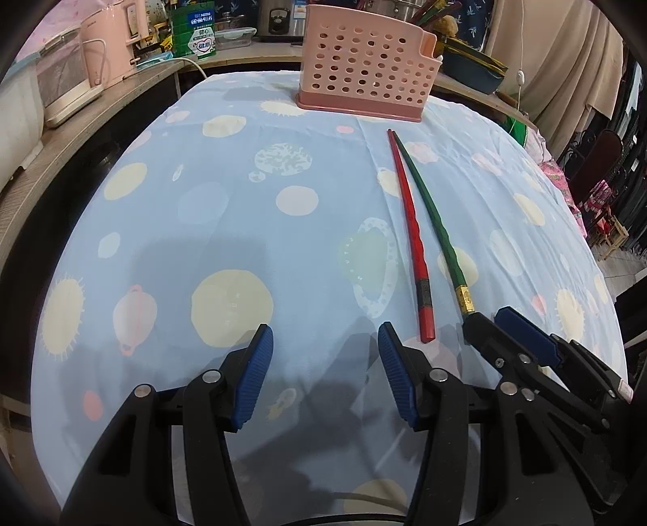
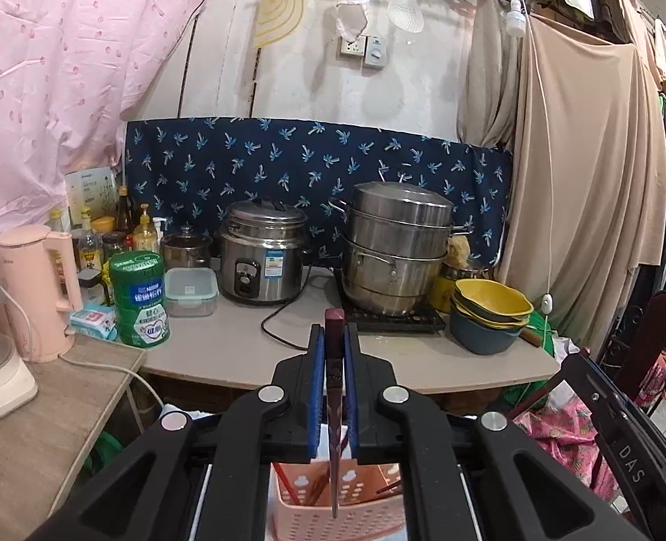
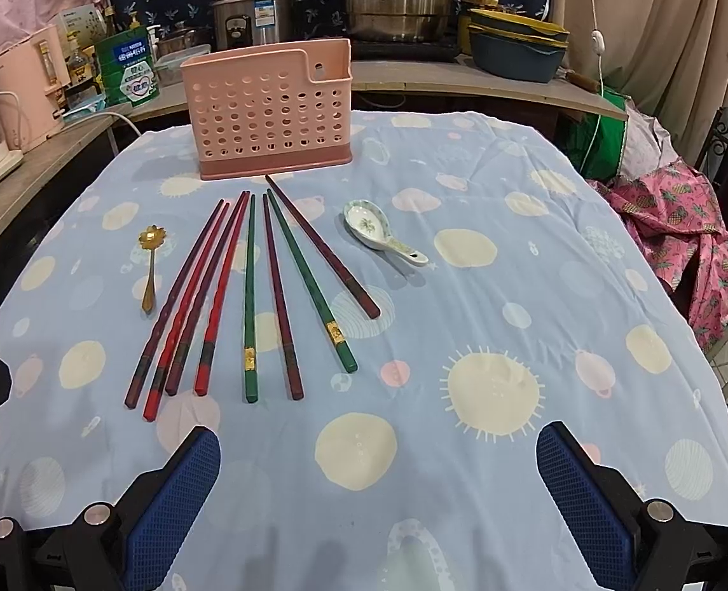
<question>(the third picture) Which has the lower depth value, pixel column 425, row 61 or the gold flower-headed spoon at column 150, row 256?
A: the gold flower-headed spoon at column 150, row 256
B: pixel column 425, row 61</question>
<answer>A: the gold flower-headed spoon at column 150, row 256</answer>
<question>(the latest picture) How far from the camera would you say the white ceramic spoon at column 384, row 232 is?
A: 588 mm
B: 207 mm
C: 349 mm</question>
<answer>C: 349 mm</answer>
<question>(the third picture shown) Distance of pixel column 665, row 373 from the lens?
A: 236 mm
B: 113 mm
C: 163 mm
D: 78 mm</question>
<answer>A: 236 mm</answer>
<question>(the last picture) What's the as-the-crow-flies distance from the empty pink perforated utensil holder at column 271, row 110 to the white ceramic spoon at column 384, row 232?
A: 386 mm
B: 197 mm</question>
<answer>B: 197 mm</answer>
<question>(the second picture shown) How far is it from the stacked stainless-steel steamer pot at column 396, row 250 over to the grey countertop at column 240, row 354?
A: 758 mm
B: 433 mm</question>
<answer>B: 433 mm</answer>
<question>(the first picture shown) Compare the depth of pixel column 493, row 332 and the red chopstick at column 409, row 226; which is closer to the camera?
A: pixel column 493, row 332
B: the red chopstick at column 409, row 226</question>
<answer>A: pixel column 493, row 332</answer>
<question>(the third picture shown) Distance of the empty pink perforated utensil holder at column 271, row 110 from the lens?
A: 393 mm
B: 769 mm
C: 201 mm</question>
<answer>A: 393 mm</answer>
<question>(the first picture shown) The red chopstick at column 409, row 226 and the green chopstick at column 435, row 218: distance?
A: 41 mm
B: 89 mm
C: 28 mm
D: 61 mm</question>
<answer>C: 28 mm</answer>
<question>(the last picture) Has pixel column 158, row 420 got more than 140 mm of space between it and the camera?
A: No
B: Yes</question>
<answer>B: Yes</answer>
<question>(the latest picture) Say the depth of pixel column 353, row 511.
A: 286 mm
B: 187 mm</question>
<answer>B: 187 mm</answer>
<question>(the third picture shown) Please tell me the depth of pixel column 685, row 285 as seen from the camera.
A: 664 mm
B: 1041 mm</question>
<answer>A: 664 mm</answer>
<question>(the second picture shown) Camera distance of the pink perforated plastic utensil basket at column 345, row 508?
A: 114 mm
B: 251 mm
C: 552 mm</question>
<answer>B: 251 mm</answer>
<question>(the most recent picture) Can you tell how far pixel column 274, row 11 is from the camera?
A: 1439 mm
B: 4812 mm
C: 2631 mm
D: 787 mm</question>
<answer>D: 787 mm</answer>
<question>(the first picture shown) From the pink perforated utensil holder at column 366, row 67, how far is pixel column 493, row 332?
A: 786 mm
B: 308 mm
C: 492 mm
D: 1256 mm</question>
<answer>B: 308 mm</answer>
